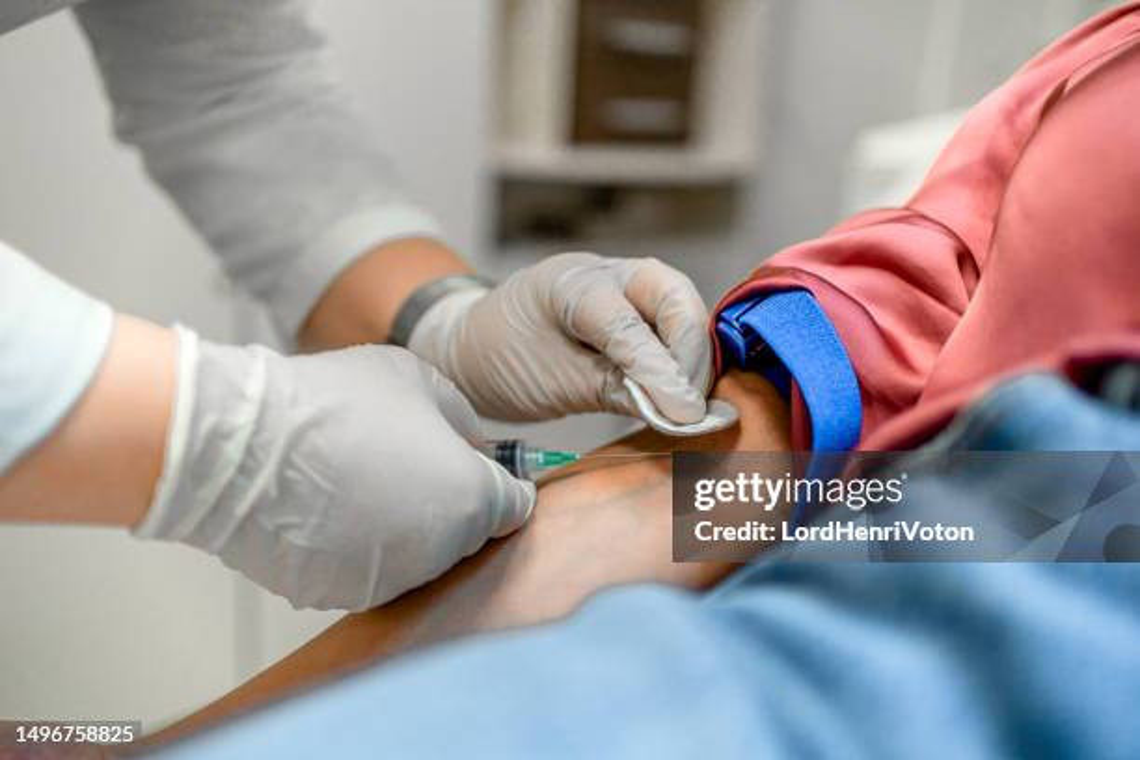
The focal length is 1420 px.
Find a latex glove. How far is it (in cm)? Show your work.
Location: (326, 472)
Edge pixels: (170, 442), (531, 505)
Apparent size = √((531 − 170)² + (505 − 442)²) = 366 px
Physical size ≈ 13.4 cm
Distance from the camera = focal length × physical size / apparent size = 1420 × 13.4 / 366 = 52.0 cm
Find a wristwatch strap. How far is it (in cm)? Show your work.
Location: (429, 300)
Edge pixels: (388, 336), (475, 274)
Apparent size = √((475 − 388)² + (336 − 274)²) = 107 px
Physical size ≈ 5.4 cm
Distance from the camera = focal length × physical size / apparent size = 1420 × 5.4 / 107 = 71.7 cm
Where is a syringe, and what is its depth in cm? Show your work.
Location: (526, 457)
Edge pixels: (481, 449), (576, 461)
Apparent size = √((576 − 481)² + (461 − 449)²) = 96 px
Physical size ≈ 3.8 cm
Distance from the camera = focal length × physical size / apparent size = 1420 × 3.8 / 96 = 56.2 cm
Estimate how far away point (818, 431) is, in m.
0.539
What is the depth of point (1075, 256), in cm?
49.6
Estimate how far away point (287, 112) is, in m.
0.764
